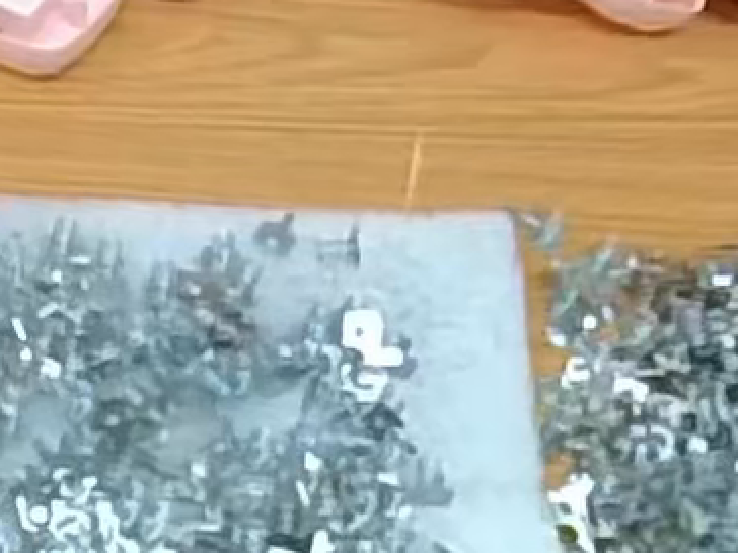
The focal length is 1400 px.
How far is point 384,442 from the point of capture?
33.5cm

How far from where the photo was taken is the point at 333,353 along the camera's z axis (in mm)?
349

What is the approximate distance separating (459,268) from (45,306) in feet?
0.361

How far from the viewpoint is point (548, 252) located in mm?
395

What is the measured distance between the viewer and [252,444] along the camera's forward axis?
1.085ft

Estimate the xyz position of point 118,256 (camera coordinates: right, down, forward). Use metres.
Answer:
(-0.063, -0.005, 0.352)

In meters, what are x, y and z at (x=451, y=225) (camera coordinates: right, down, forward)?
(0.021, -0.014, 0.387)

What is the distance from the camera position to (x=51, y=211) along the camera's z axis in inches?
14.10

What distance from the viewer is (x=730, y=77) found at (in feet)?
1.520

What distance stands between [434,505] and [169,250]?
9.2 centimetres

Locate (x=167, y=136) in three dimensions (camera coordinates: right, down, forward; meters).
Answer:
(-0.058, -0.040, 0.400)

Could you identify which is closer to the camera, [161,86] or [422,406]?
[422,406]

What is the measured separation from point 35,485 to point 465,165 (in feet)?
0.546

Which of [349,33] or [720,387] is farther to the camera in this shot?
[349,33]

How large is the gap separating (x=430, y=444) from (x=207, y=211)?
0.084m

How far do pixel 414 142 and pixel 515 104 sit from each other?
0.125 feet

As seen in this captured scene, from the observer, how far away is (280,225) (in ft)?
1.227

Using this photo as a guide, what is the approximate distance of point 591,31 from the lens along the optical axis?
0.462 meters

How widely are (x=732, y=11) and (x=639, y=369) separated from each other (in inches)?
6.32

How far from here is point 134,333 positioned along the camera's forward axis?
1.116 ft
